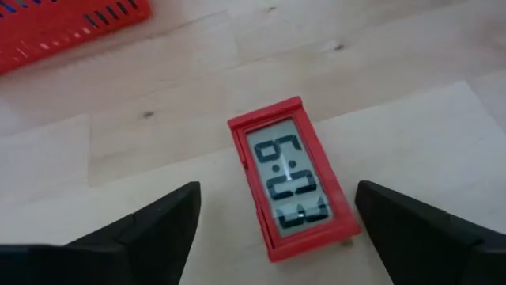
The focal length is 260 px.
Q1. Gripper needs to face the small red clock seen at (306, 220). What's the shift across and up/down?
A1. 0.9 cm right / 0.2 cm down

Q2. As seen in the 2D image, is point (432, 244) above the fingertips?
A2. no

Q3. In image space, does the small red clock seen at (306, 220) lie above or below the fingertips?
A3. below

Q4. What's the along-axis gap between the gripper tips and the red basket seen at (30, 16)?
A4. 6.0 cm

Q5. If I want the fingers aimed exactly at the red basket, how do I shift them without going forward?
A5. 13.5 cm left / 7.5 cm up

